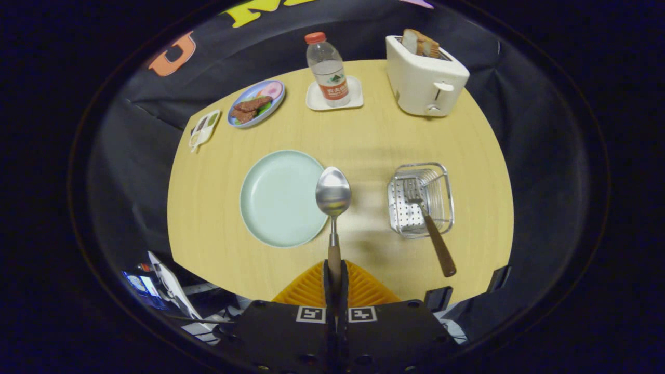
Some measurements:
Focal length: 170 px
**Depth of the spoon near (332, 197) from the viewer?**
6.8 inches.

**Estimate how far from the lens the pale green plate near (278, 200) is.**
12.7 inches.

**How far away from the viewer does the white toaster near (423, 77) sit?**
7.0 inches.

